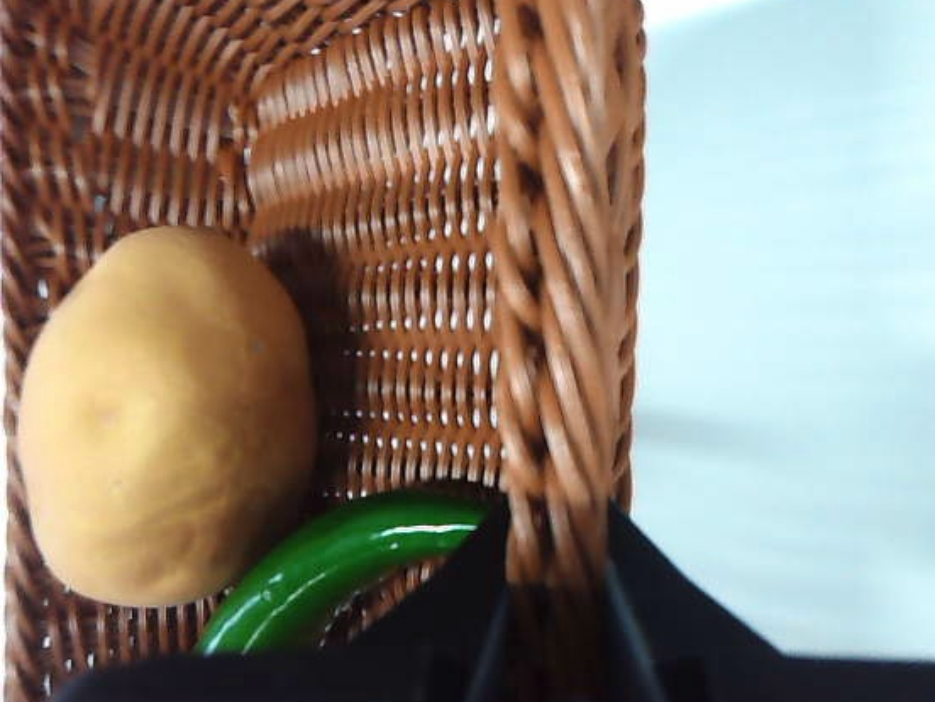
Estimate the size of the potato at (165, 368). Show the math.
Real size: about 8.8 cm
Opposite edges: (165, 228), (165, 604)
Apparent size = 604 - 228 = 376 px
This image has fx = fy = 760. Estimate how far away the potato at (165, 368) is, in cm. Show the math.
Depth = focal length * real size / apparent size = 760 * 8.8 / 376 = 17.8 cm
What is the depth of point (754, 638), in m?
0.087
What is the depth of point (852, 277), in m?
0.284
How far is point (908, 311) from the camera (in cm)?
27.0
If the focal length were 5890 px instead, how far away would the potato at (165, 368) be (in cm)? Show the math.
Depth = focal length * real size / apparent size = 5890 * 8.8 / 376 = 137.9 cm
